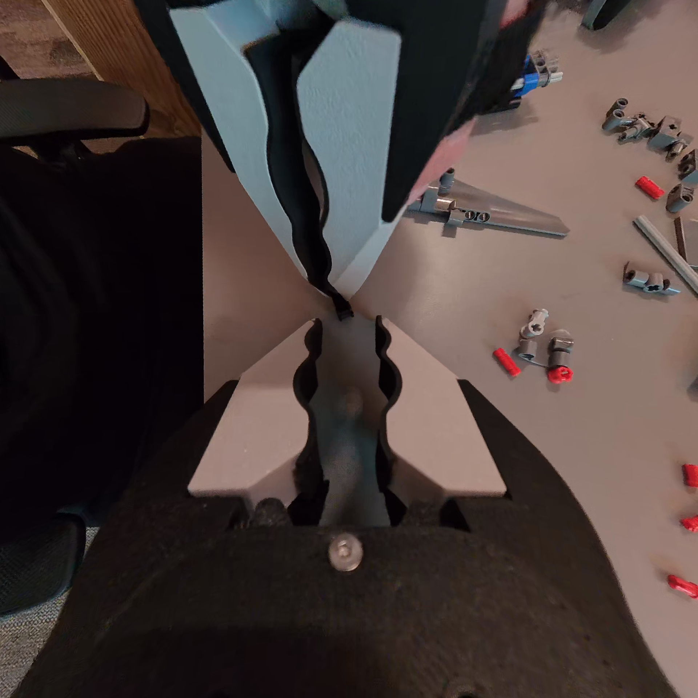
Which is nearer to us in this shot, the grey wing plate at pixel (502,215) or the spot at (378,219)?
spot at (378,219)
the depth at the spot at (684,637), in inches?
4.7
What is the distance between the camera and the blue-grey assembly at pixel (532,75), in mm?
172
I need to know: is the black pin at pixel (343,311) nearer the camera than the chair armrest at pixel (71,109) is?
yes
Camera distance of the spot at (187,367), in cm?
29.9
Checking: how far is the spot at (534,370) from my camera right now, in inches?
5.9
